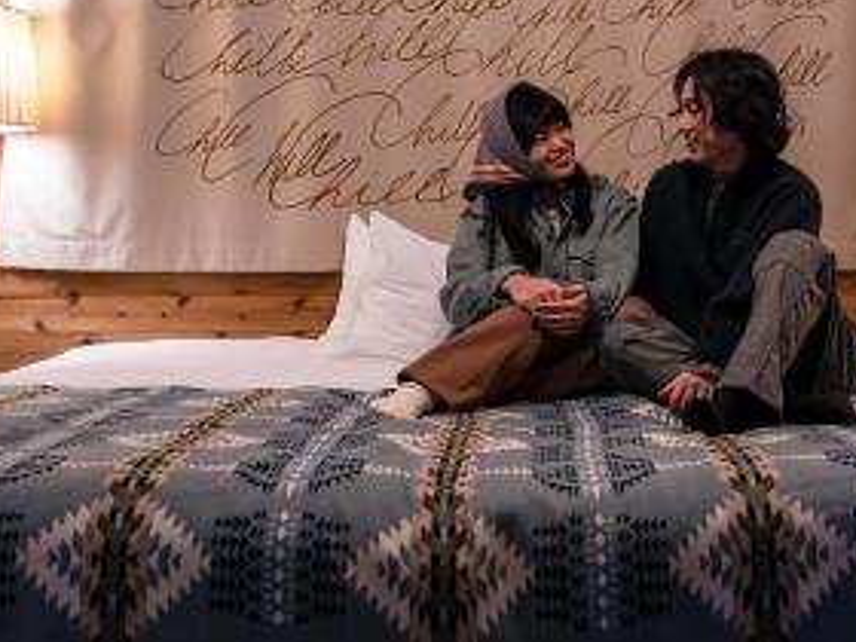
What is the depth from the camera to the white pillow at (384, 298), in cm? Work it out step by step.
Edge pixels: (379, 211), (379, 358)
Real span across the view ≈ 33.3 cm
Apparent span = 358 - 211 = 147 px
Focal length ≈ 1280 px
Depth = focal length * real span / apparent span = 1280 * 33.3 / 147 = 290.0 cm
